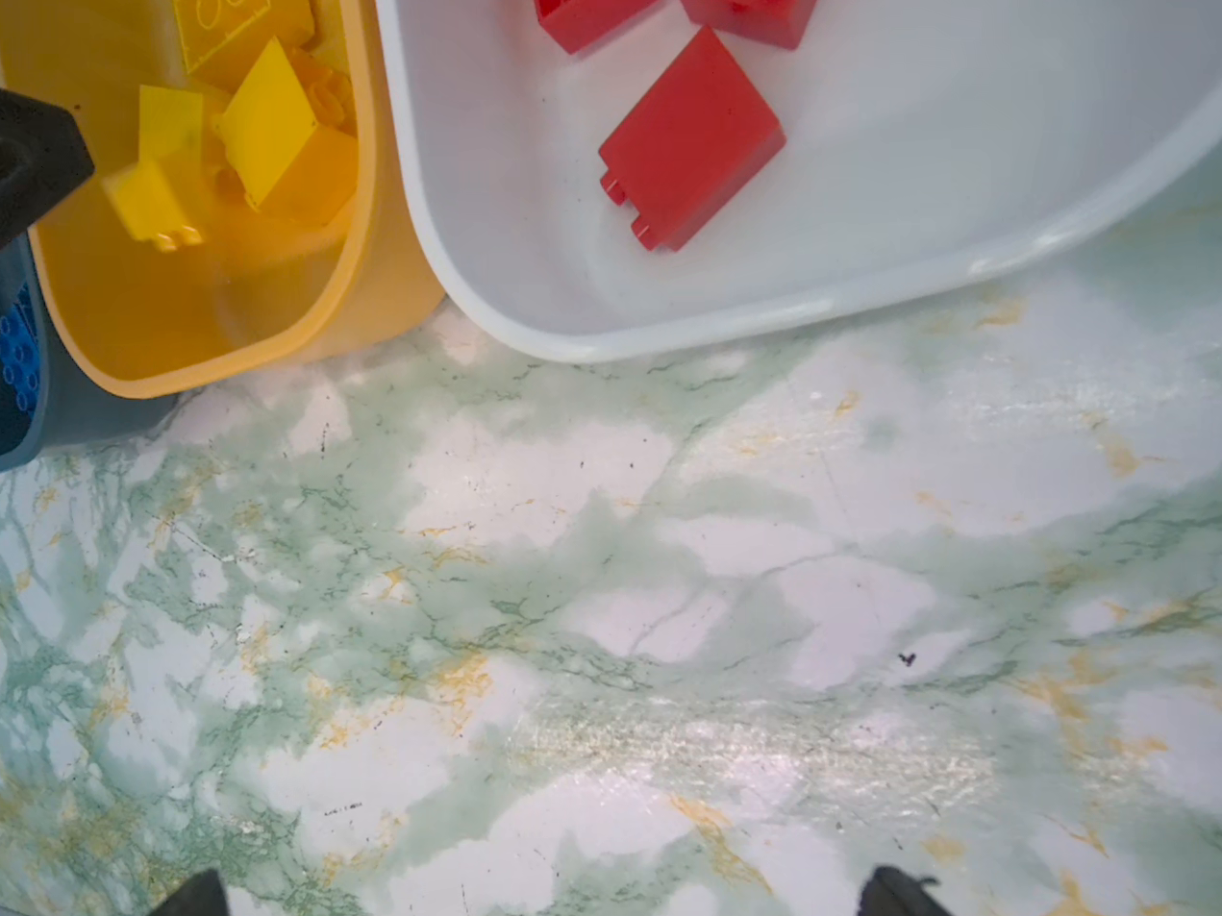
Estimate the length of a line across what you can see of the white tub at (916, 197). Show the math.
True span ≈ 14.5 cm
Edge pixels: (403, 170), (1186, 170)
Span in the image = 1186 - 403 = 783 px
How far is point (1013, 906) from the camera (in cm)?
18.1
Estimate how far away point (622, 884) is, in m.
0.240
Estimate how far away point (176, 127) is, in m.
0.233
